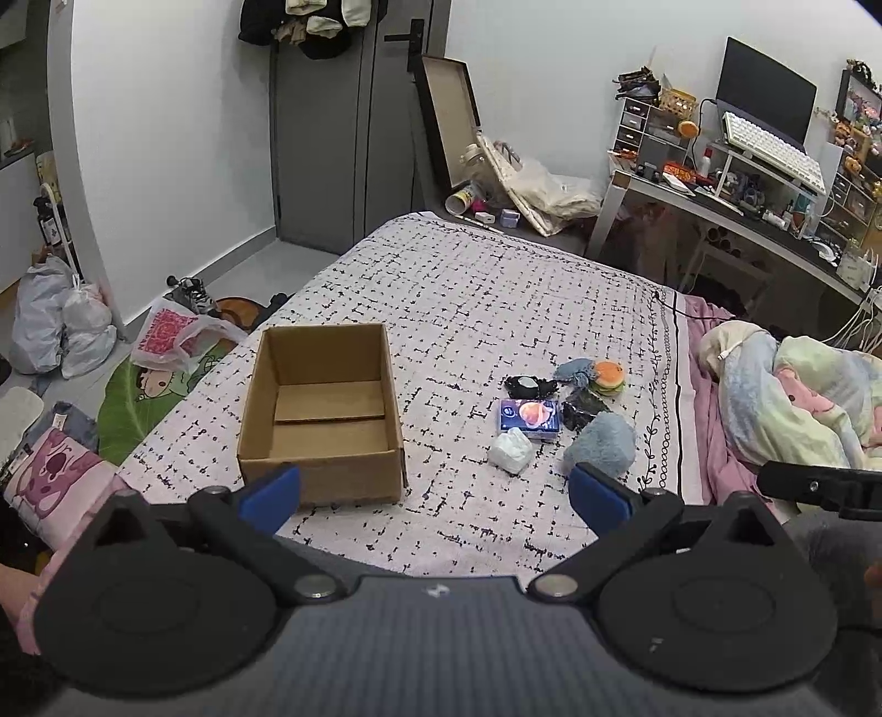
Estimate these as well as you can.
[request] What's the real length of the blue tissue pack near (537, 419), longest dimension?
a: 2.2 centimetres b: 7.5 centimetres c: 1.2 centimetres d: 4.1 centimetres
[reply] b
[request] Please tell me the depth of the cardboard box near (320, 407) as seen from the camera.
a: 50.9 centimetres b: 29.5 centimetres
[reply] a
